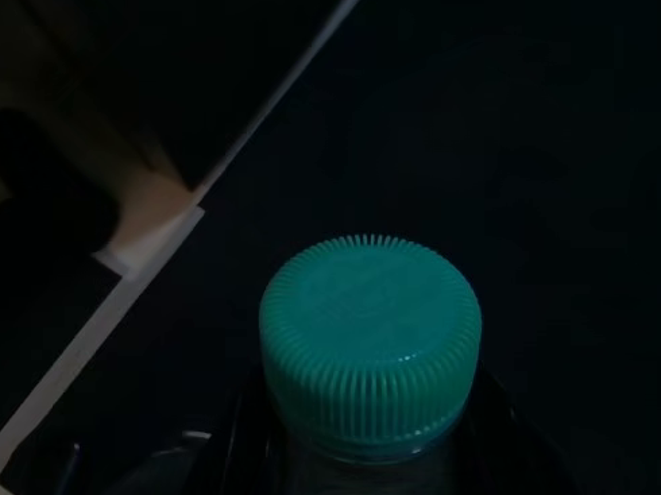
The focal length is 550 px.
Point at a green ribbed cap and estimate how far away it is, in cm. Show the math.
Position in the image: (372, 323)
Endpoints: (262, 349), (478, 349)
Span in pixels = 478 − 262 = 216 px
Physical span ≈ 2.8 cm
Distance = focal length × physical span ÷ span in pixels = 550 × 2.8 ÷ 216 = 7.1 cm
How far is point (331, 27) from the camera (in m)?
0.67
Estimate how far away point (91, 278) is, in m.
0.61
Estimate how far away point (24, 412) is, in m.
0.59
